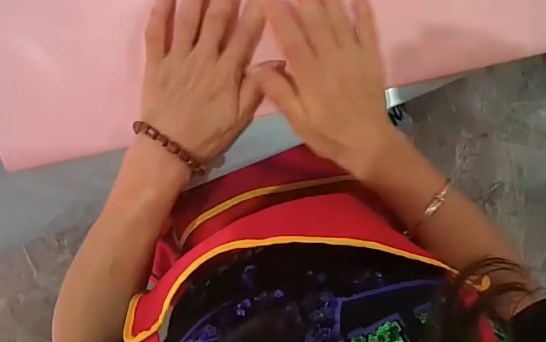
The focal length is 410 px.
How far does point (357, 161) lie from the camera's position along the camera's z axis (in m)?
0.310

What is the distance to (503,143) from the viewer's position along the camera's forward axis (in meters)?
0.944

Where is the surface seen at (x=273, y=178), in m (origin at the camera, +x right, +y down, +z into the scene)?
(0.000, 0.007, 0.386)

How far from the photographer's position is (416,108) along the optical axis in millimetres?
894

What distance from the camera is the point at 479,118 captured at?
90.0cm

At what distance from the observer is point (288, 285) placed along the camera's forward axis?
0.766ft

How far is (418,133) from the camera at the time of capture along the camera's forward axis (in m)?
0.908

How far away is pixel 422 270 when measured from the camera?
0.215 m

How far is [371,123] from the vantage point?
0.306 meters

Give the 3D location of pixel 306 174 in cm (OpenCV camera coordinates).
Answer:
(3.1, 0.3, 38.0)

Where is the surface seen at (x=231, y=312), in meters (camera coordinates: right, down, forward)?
(-0.025, 0.079, 0.222)

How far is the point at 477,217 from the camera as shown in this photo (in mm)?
330
